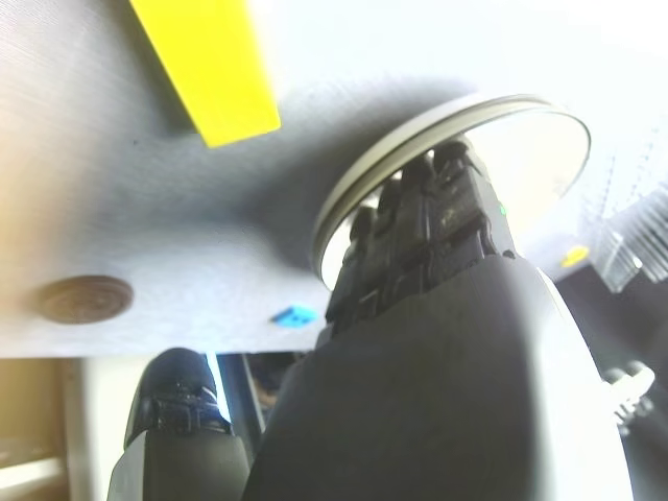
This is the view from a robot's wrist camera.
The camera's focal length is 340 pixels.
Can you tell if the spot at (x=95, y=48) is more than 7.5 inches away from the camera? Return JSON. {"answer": false}
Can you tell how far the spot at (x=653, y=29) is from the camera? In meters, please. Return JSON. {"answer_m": 0.205}
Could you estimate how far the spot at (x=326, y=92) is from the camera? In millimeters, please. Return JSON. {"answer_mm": 151}
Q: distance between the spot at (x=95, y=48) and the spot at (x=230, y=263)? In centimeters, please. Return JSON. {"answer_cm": 14.5}
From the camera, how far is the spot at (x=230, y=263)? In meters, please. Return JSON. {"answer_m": 0.232}
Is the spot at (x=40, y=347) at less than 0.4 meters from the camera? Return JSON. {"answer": true}
